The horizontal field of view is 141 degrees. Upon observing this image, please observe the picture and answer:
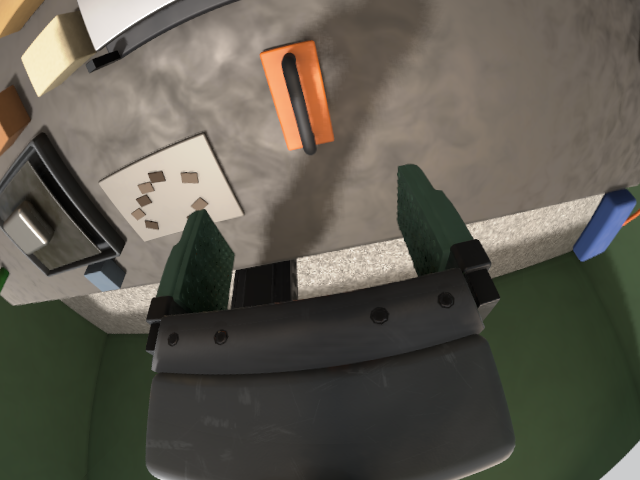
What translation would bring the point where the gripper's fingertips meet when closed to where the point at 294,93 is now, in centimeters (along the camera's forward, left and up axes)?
(8.4, 1.6, 12.3)

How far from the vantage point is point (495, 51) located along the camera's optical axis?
8.75 inches

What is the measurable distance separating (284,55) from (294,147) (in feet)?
0.391

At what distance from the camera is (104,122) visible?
0.812 ft

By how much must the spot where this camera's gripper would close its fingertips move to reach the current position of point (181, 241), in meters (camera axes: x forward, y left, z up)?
(-0.024, 0.055, -0.014)

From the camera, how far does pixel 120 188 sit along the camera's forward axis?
323 millimetres

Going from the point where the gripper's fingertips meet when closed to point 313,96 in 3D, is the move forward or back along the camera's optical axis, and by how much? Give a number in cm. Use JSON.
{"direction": "forward", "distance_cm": 13.4}

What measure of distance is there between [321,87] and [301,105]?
57mm

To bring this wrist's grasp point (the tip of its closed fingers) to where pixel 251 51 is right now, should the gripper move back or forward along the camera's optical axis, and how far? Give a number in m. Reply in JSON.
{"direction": "forward", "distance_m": 0.097}

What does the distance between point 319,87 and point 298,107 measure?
0.189ft

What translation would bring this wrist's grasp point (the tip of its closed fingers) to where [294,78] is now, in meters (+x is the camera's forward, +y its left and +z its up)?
(0.073, 0.016, 0.133)

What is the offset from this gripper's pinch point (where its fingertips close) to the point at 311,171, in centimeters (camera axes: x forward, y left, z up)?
(22.6, 0.5, 8.3)

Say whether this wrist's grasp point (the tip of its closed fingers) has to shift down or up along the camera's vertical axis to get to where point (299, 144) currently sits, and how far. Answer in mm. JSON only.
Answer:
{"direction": "up", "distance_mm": 106}

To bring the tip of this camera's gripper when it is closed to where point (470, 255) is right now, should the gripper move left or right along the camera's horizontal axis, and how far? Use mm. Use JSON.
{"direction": "right", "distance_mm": 55}

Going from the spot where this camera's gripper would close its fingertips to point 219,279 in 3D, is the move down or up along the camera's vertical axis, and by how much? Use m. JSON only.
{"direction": "down", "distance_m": 0.033}

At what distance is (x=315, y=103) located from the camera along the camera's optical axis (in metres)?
0.271

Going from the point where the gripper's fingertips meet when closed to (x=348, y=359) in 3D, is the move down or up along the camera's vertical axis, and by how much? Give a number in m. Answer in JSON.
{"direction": "down", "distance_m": 0.041}

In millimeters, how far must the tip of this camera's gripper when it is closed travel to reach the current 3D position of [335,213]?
292

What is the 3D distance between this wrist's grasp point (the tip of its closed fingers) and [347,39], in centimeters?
23.2

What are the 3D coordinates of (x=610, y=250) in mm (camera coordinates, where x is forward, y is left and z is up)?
(1417, -2906, -105)
